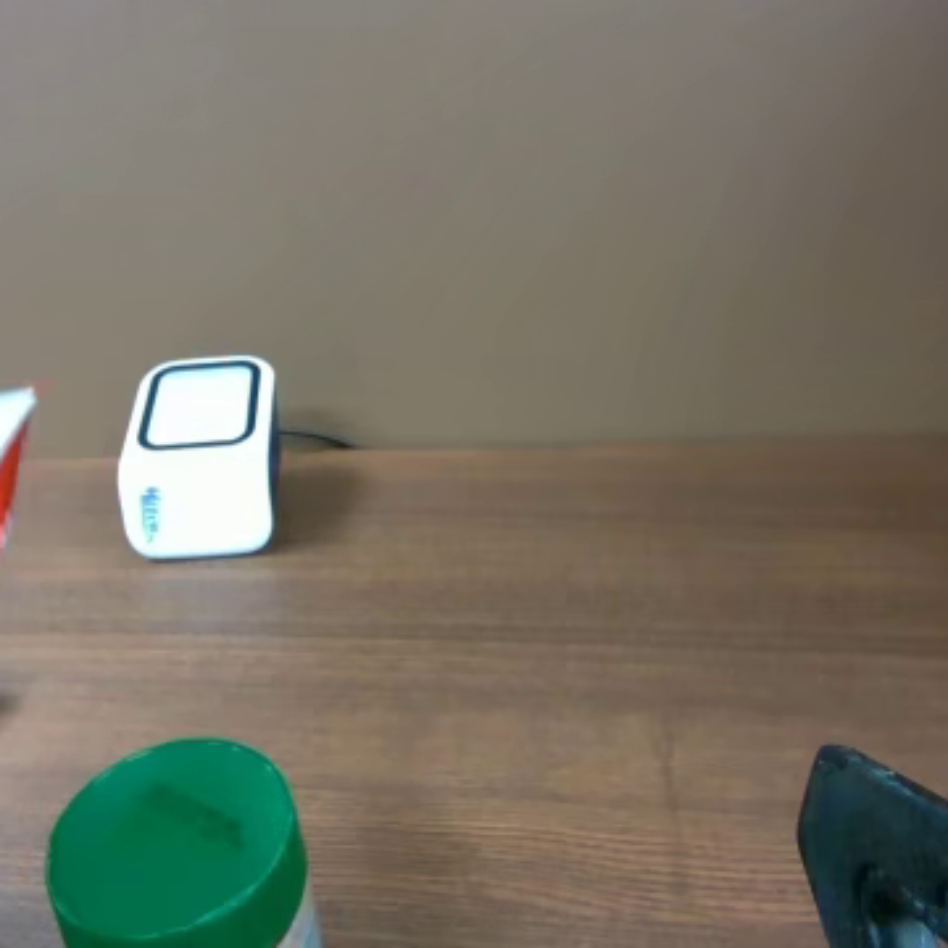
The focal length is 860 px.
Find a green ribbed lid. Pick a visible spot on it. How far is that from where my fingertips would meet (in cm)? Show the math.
Where the fingertips would meet: at (387, 786), depth: about 9.5 cm
Green ribbed lid: at (177, 865), depth: about 21.3 cm
Forward = object depth - fingertip depth = 21.3 - 9.5 = 11.8 cm
Right of the fingertips: about -5.3 cm
Down from the fingertips: about 6.4 cm
Distance = sqrt(forward^2 + right^2 + down^2) = sqrt(11.8^2 + (-5.3)^2 + 6.4^2) = 14.4 cm
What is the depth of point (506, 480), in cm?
58.1
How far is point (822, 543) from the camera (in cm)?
48.0
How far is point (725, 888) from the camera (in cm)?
28.8
